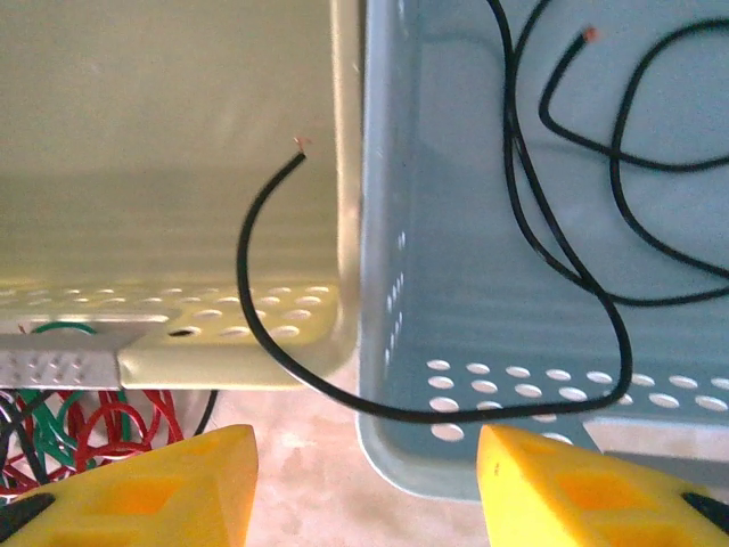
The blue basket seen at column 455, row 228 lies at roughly 0.180 m from the camera.
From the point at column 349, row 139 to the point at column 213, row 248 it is 0.111 m.
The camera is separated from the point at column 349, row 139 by 0.102 m.
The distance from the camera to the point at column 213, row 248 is 0.193 m.
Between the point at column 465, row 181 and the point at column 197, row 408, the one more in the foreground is the point at column 465, row 181.
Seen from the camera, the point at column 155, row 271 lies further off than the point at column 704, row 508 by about 0.138 m.
